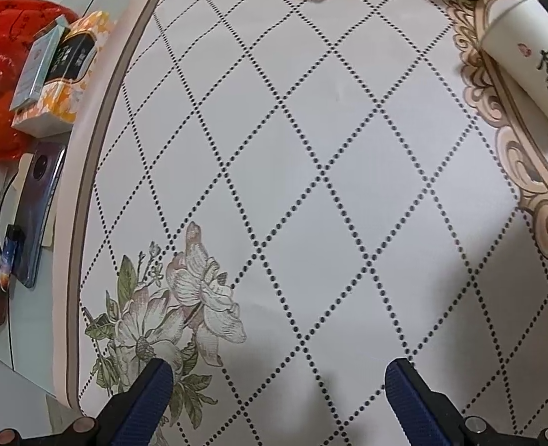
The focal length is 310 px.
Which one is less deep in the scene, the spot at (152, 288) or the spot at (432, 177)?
spot at (432, 177)
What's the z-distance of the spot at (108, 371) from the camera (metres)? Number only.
0.212
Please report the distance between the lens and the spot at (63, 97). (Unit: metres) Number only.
0.232
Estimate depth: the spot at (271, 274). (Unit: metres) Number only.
0.191
